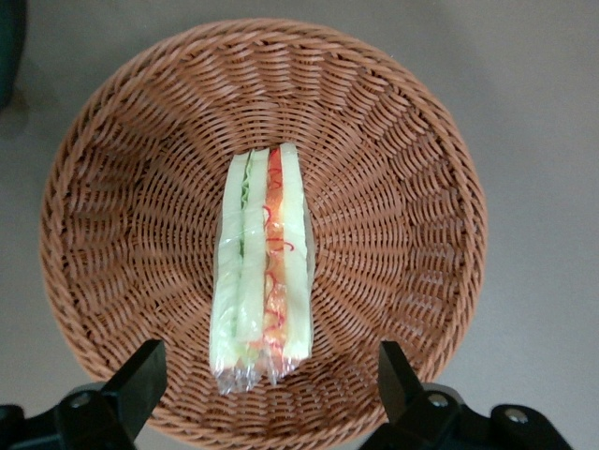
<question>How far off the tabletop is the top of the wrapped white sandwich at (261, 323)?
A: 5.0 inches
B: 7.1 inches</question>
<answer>A: 5.0 inches</answer>
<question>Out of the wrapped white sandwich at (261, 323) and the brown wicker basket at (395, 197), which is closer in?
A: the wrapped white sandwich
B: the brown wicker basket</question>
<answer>A: the wrapped white sandwich</answer>
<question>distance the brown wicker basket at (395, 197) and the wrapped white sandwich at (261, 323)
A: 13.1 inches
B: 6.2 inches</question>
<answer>B: 6.2 inches</answer>
